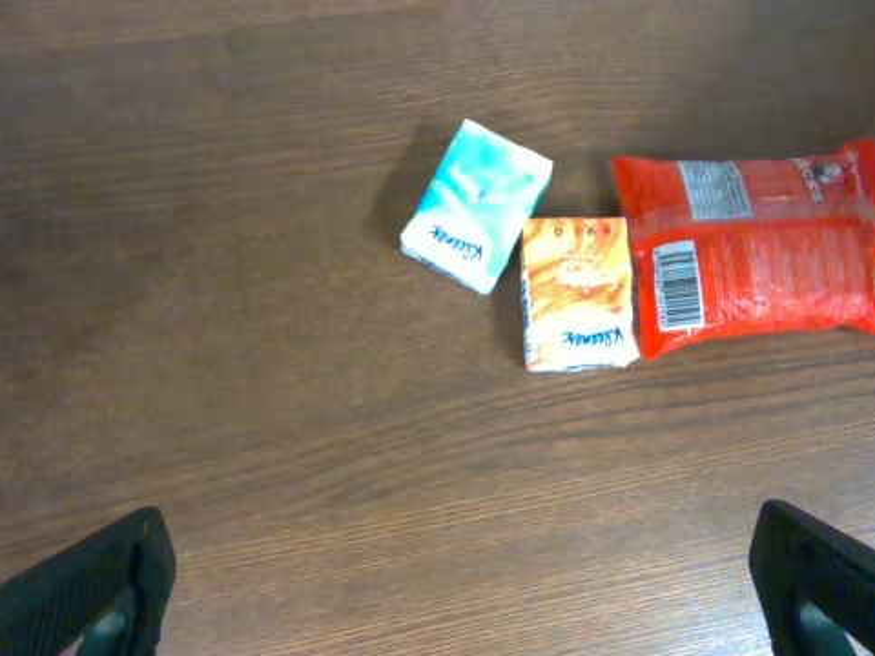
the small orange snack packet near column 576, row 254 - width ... 2 inches
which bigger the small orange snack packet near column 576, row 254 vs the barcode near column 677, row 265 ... The small orange snack packet
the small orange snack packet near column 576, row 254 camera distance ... 12 inches
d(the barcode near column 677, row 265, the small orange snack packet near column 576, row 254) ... 2 inches
